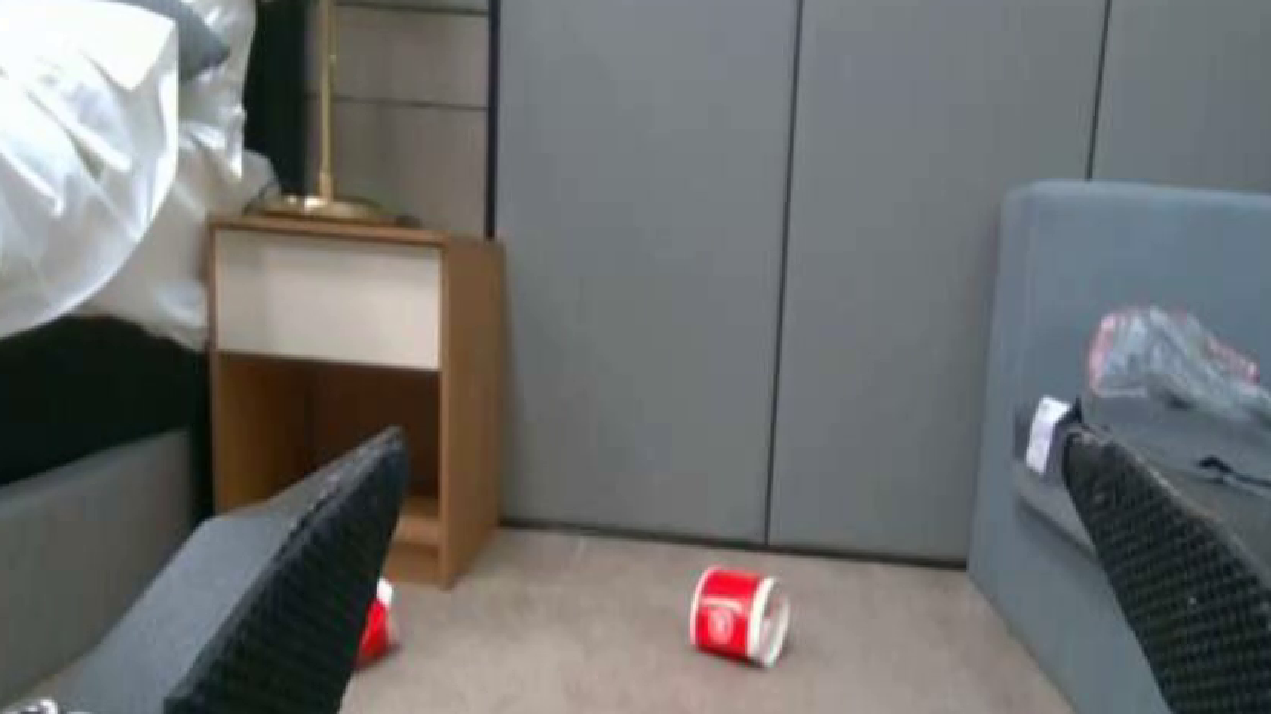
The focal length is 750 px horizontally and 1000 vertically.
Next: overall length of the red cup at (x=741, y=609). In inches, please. 5.9 in
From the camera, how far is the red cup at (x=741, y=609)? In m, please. 1.061 m
